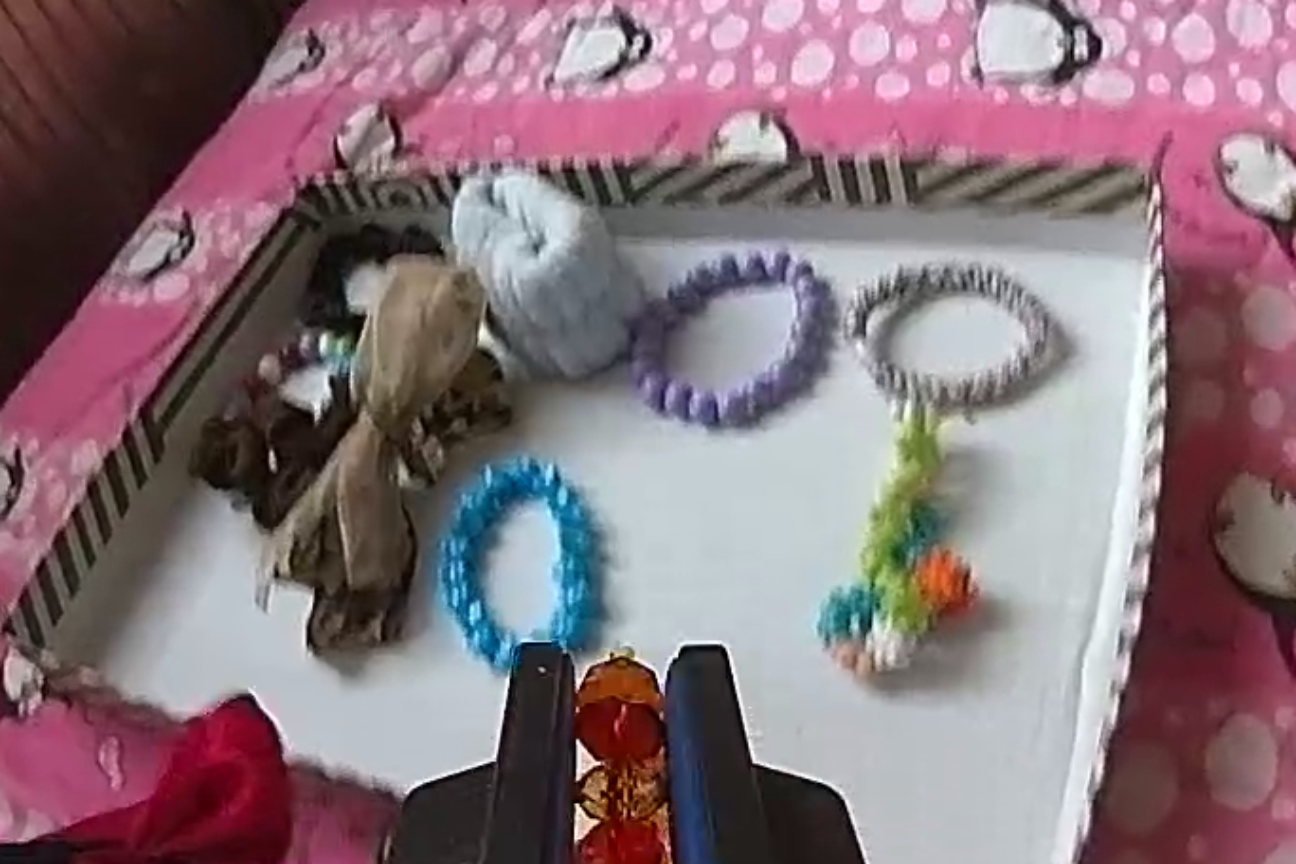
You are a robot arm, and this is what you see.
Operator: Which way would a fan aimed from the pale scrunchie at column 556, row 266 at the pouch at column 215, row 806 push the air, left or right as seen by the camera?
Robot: left
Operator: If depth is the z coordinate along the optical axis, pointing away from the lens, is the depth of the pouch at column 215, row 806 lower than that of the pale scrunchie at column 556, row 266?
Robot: yes
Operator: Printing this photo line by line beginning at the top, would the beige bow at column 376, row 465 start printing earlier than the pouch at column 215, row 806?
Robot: yes
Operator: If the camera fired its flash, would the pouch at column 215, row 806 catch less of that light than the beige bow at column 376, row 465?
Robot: no
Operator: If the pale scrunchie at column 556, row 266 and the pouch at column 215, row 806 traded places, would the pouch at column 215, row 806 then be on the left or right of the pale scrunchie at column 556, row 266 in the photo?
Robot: right
